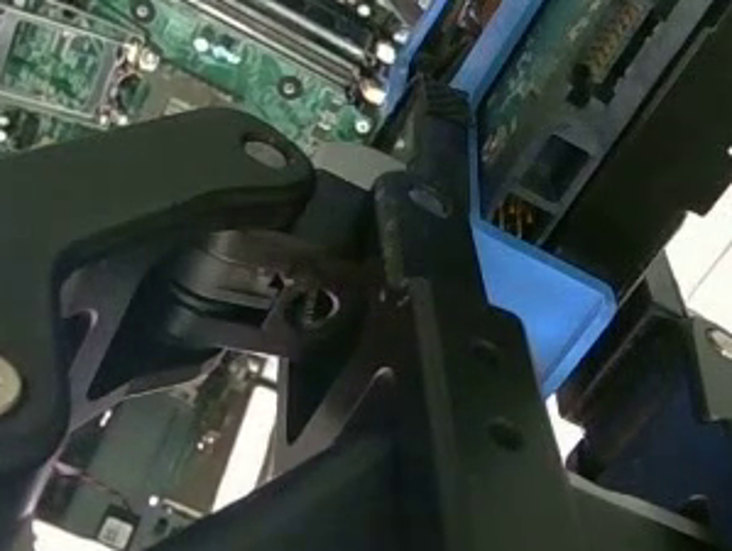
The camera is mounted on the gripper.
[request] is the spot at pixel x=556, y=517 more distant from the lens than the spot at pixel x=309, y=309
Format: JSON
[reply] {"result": false}
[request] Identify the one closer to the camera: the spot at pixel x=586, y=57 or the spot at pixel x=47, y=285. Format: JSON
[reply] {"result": "spot at pixel x=47, y=285"}
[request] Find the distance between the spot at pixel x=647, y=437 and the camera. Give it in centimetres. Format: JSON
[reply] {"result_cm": 12.1}
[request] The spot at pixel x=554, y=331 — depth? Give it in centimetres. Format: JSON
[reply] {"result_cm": 12.7}
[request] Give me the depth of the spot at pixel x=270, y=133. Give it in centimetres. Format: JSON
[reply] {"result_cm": 11.7}
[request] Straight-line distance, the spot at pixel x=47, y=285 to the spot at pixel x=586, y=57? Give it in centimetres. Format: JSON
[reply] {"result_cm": 7.3}
